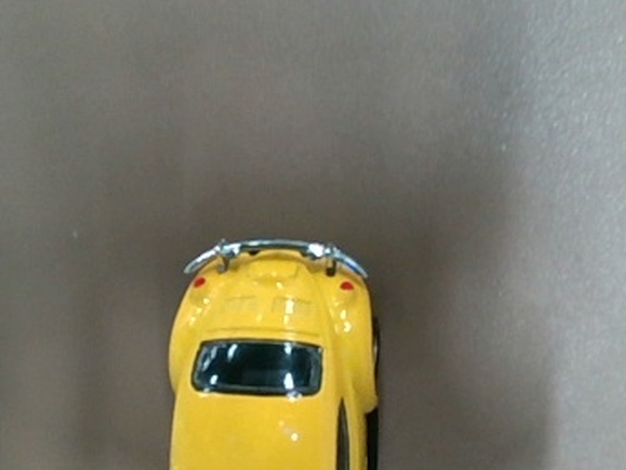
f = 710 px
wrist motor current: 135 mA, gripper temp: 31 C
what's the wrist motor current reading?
135 mA
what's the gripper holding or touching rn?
can't tell, gripper isn't in view
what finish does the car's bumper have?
shiny silver, like chrome
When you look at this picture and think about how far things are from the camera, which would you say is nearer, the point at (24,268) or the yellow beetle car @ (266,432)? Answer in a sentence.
The closer one is the yellow beetle car @ (266,432).
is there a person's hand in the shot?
No, there's no hand in view.
